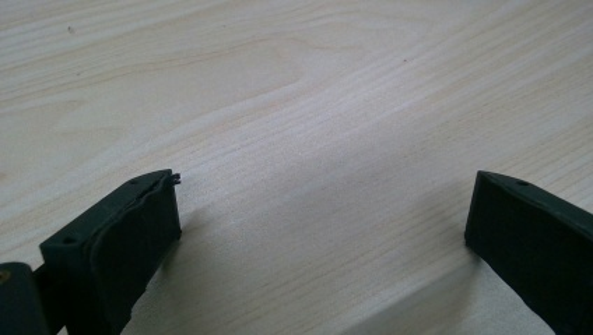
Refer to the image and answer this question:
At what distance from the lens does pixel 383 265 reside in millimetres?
96

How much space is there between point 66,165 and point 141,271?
0.067 meters

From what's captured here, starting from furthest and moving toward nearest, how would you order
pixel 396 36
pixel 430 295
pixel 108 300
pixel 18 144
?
1. pixel 396 36
2. pixel 18 144
3. pixel 430 295
4. pixel 108 300

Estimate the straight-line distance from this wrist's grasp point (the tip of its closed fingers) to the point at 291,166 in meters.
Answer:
0.014

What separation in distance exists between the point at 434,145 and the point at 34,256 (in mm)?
142

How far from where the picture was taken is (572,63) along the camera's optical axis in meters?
0.132

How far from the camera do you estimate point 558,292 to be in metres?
0.062

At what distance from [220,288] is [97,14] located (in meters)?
0.142

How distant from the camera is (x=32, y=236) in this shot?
3.91 inches

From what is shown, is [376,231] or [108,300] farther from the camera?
[376,231]

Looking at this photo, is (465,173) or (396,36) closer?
(465,173)

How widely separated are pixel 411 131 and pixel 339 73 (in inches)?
1.55

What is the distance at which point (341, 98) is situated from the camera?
123mm

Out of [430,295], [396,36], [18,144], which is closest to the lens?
[430,295]

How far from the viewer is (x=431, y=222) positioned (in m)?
0.101

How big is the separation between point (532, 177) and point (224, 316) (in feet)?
0.377

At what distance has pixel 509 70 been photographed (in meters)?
0.130

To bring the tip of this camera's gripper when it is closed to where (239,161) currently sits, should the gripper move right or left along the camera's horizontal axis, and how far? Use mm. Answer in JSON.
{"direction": "left", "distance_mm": 30}

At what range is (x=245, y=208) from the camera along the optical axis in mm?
104

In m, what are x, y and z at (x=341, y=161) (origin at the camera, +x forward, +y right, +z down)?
(0.111, 0.017, -0.002)

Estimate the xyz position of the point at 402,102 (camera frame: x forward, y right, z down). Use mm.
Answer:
(122, 42, -26)

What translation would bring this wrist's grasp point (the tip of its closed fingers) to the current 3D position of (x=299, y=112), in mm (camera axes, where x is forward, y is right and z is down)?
(7, -8, -29)

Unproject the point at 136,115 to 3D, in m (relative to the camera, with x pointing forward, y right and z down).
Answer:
(0.120, -0.063, -0.021)

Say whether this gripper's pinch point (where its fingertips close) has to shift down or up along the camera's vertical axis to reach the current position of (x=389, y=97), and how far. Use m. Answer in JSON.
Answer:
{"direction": "up", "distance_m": 0.036}

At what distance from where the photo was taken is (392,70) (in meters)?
0.129

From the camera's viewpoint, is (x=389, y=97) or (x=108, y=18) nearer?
(x=389, y=97)

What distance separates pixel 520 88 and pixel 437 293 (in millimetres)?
94
